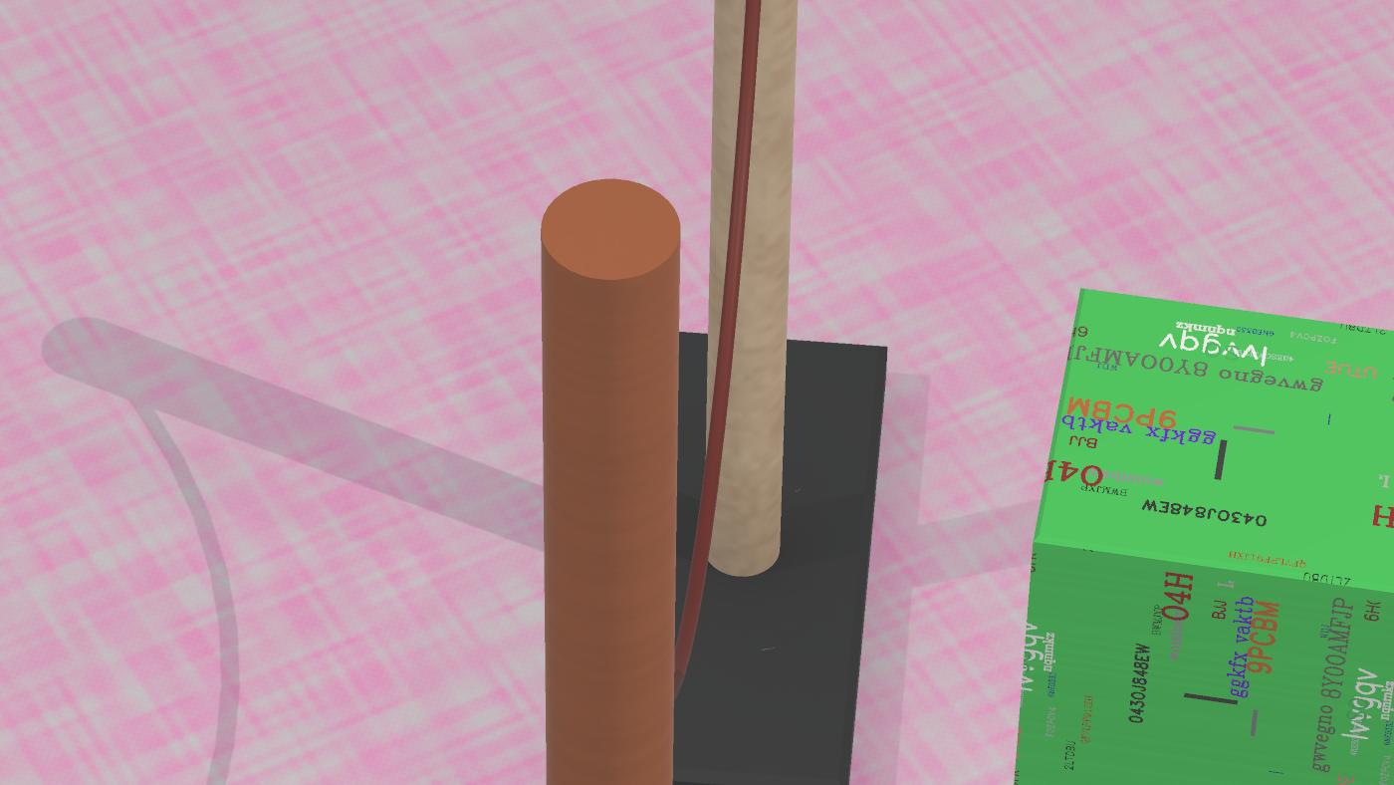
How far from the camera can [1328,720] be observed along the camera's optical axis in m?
0.976

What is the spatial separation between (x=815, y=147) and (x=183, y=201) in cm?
14.8

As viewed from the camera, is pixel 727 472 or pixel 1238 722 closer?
pixel 1238 722

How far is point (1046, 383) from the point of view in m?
1.398

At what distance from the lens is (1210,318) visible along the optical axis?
98.9 cm

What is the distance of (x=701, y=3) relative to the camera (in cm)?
147.9

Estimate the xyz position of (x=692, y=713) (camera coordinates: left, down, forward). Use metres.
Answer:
(0.001, 0.068, 1.312)

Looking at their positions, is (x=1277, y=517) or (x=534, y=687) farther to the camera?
(x=534, y=687)

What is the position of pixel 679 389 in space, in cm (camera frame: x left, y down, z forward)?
(0.4, -0.1, 137.5)

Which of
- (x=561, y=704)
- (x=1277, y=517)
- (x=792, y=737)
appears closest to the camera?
(x=561, y=704)

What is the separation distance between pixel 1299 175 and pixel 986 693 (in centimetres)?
17.5

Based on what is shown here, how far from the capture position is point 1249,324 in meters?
0.988

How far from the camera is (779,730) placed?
1309 millimetres

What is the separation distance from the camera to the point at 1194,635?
96.7 cm

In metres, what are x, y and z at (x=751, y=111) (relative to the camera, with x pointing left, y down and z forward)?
(-0.011, -0.055, 1.212)

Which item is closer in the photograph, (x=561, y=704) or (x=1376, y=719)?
(x=561, y=704)

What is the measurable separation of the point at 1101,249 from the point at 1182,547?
0.474 meters

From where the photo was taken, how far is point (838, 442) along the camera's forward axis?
4.476 feet

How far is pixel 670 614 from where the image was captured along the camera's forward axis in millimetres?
892

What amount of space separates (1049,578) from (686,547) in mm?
385

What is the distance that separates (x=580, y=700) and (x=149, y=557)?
18.60 inches

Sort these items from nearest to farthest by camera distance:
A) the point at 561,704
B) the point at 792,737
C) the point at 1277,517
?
the point at 561,704 < the point at 1277,517 < the point at 792,737

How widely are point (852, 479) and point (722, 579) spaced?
0.134ft
